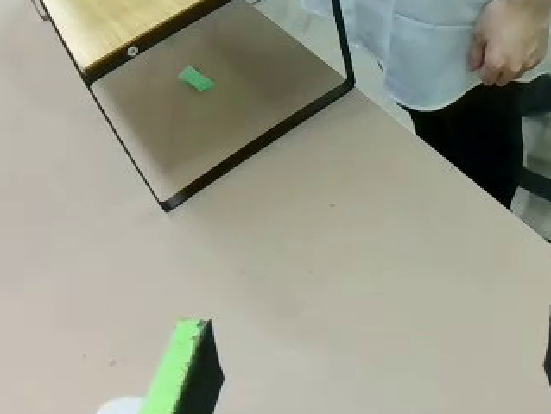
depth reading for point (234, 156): 53.6cm
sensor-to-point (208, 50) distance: 64.3cm
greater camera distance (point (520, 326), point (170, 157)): Point (170, 157)
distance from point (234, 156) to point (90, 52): 16.9cm
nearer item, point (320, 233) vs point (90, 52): Point (90, 52)
